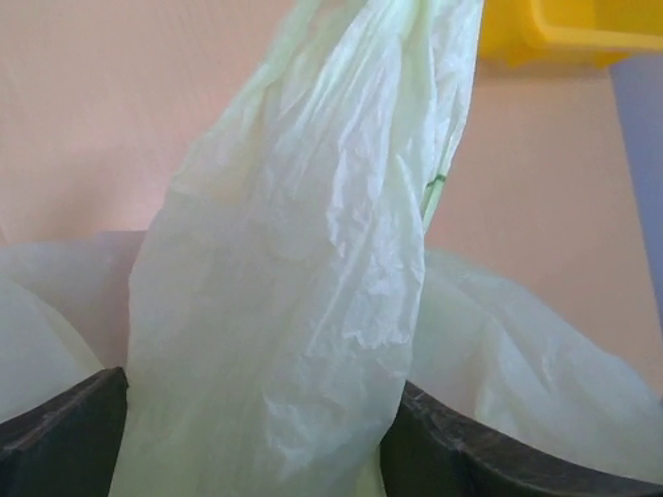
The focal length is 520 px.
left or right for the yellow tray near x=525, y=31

right

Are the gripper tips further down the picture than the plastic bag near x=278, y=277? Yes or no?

yes

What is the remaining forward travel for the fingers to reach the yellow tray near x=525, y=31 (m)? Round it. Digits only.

0.28

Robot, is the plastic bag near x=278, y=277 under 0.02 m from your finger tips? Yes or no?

no

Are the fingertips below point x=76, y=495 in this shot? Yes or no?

no

